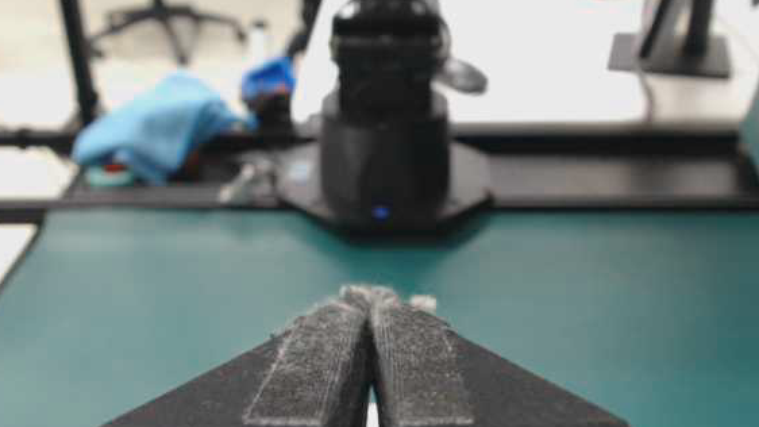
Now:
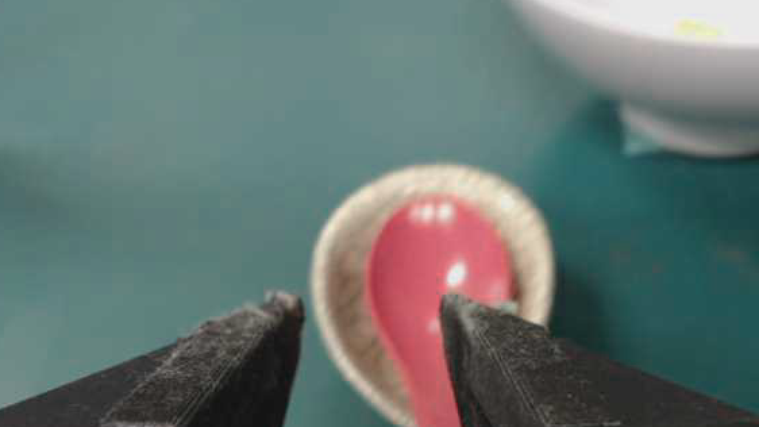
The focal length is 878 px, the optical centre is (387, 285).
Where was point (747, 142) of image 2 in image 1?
out of view
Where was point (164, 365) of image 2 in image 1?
on the gripper
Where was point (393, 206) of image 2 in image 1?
out of view
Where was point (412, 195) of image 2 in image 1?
out of view
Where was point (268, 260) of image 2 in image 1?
out of view
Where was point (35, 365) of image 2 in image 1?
out of view
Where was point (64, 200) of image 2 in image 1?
out of view
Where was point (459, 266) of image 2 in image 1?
out of view
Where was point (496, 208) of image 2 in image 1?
out of view
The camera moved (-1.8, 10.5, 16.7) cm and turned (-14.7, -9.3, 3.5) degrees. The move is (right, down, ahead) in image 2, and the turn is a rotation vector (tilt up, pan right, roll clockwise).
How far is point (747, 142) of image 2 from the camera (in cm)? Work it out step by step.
Same point in image 1: out of view, so can't triangulate
Depth ≈ 25.9 cm
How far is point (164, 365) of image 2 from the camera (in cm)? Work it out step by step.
Same point in image 1: it moves with the camera, so can't triangulate
Depth ≈ 11.3 cm
